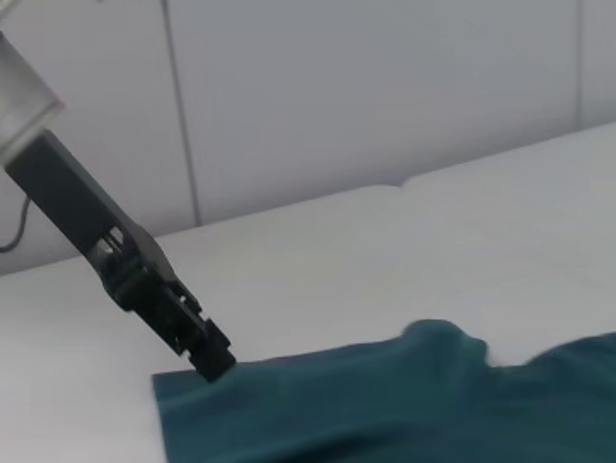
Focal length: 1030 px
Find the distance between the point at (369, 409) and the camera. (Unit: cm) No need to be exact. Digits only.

56

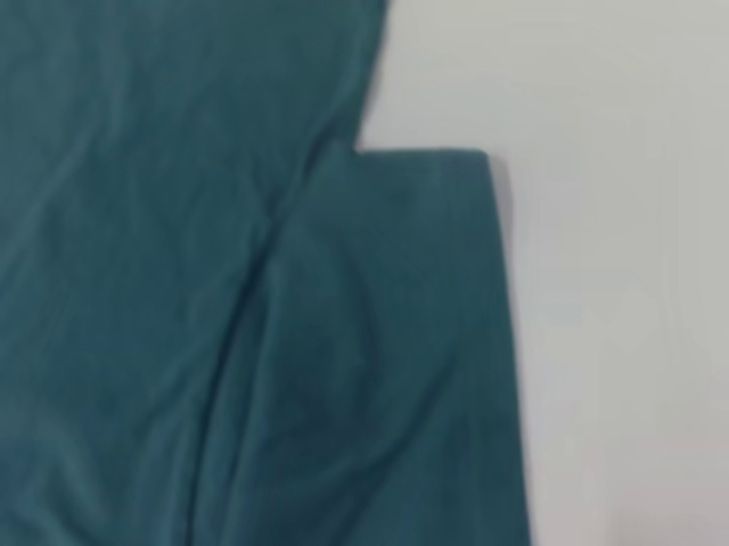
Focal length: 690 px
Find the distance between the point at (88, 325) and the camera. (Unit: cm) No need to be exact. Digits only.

33

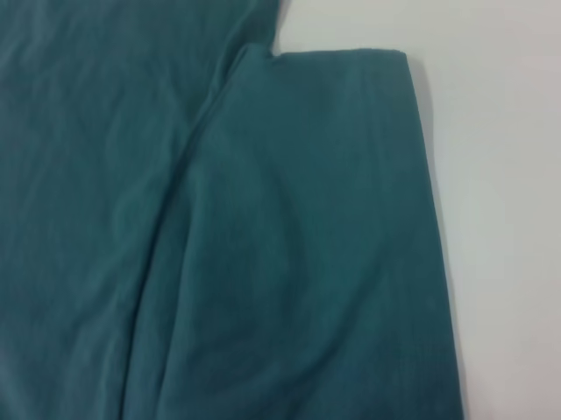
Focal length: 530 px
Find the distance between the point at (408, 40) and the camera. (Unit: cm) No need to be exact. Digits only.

26

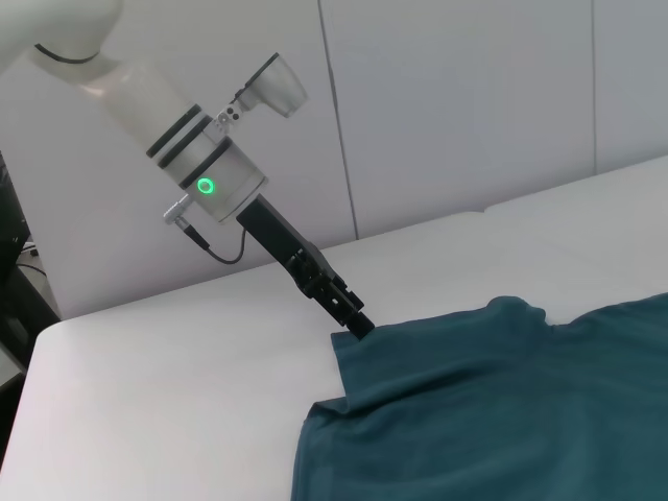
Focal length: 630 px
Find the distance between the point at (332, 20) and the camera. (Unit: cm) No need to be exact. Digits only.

76

